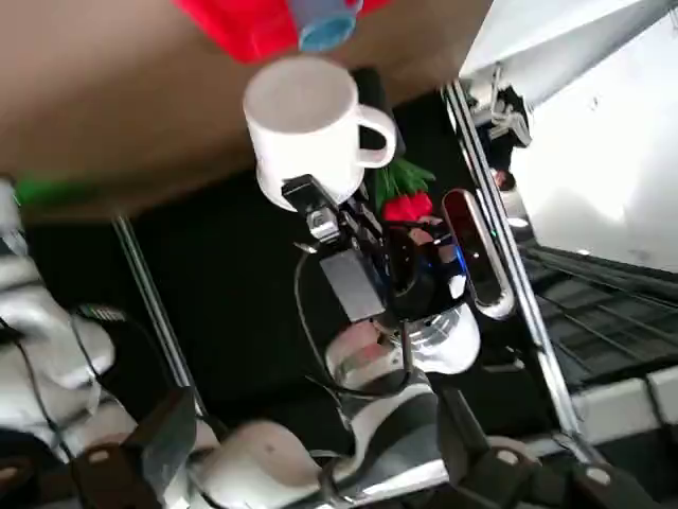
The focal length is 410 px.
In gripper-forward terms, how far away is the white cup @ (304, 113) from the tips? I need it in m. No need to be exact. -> About 0.20 metres along the axis.
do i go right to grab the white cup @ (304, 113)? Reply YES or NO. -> NO
